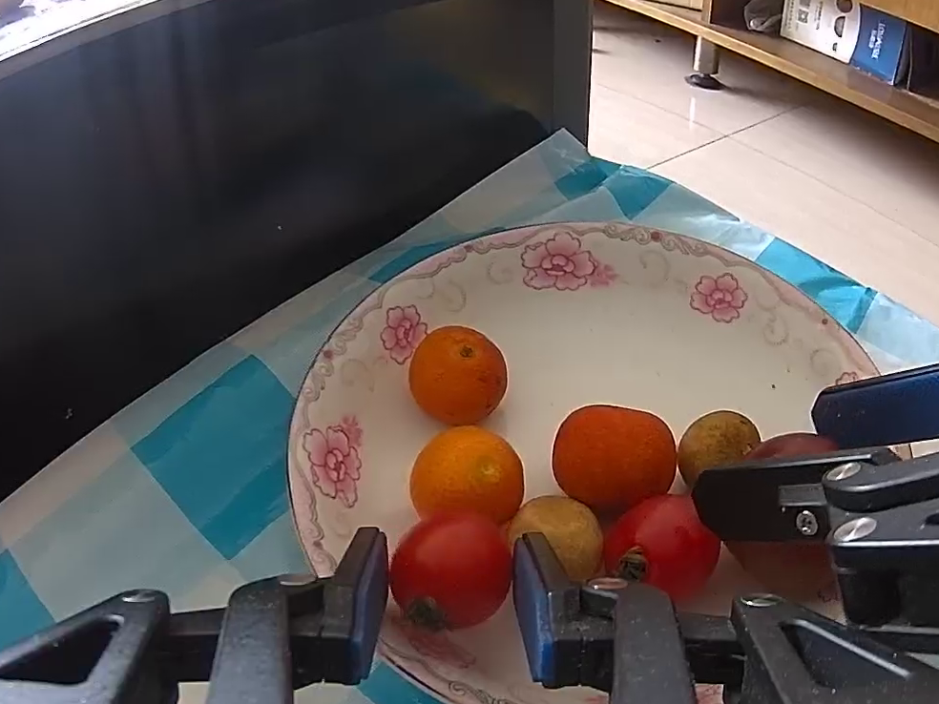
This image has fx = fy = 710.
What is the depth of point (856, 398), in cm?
16.3
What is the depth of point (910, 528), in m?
0.09
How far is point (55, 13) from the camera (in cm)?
19.6
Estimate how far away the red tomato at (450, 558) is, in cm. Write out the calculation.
Actual size ~ 2.6 cm
Endpoints: (450, 514), (450, 630)
Size in pixels = 630 - 514 = 116 px
Depth = focal length * actual size / size in pixels = 710 * 2.6 / 116 = 15.9 cm
